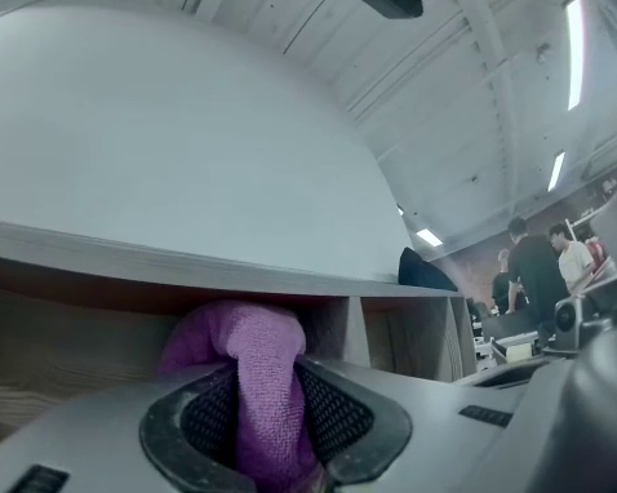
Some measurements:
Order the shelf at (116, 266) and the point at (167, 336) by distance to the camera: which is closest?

The shelf at (116, 266).

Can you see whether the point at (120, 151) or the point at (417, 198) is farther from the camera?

The point at (417, 198).

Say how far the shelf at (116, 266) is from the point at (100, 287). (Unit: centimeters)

2.7 cm.

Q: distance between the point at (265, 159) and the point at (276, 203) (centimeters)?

10.4 cm.

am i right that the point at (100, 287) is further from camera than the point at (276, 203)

No.

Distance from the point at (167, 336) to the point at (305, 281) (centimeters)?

15.0 cm.

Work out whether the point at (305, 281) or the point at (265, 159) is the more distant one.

The point at (265, 159).

